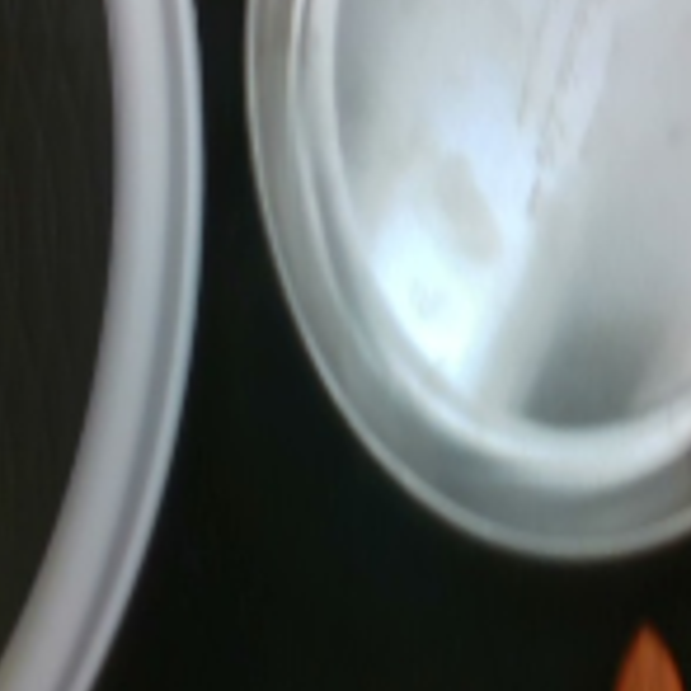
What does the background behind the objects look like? The background is a dark, nearly black surface.
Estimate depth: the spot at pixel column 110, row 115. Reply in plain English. Its depth is about 29.6 cm.
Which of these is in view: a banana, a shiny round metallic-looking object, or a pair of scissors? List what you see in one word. Object
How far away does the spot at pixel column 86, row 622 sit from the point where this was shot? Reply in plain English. Roughly 29.6 cm from the viewpoint.
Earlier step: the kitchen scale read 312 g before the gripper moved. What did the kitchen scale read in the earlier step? The kitchen scale read 312 g.
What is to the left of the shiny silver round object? A curved whitish rim
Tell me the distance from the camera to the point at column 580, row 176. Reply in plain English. 29.8 cm or so.
